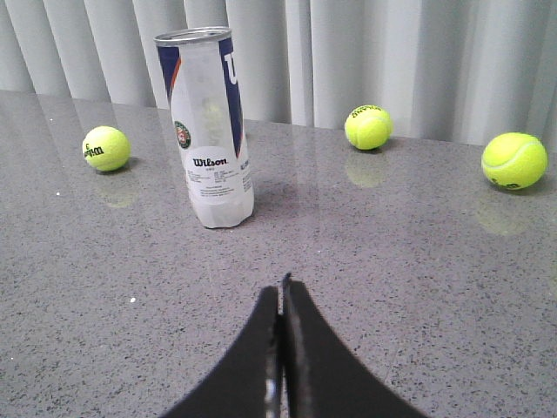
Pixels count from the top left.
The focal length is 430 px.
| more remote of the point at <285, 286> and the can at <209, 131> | can at <209, 131> |
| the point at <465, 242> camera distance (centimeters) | 43.3 |
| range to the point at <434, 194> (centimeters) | 52.1 |
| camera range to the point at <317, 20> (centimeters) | 66.8 |
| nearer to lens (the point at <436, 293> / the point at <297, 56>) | point at <436, 293> |
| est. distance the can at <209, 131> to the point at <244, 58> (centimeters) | 39.9 |
